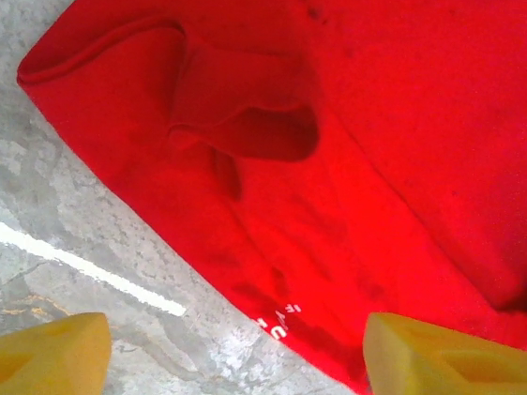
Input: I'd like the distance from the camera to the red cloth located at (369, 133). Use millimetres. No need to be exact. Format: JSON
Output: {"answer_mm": 189}
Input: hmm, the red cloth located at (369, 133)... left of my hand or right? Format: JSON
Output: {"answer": "right"}
